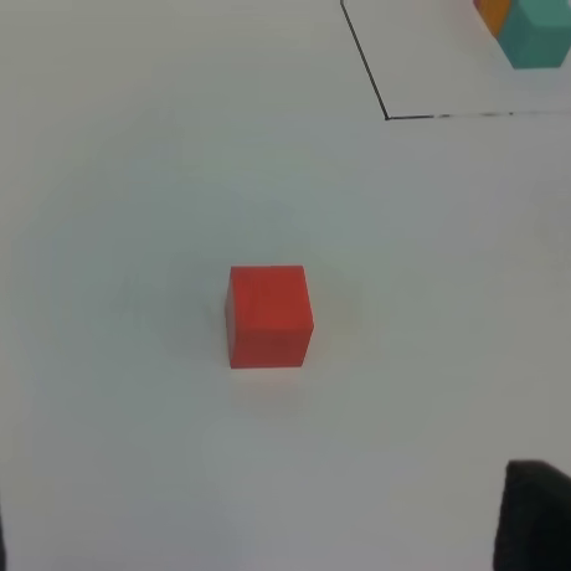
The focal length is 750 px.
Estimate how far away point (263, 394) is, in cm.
39.0
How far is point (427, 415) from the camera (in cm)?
39.1
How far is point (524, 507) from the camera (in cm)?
11.8
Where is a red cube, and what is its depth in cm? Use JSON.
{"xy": [269, 317], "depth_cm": 37.2}
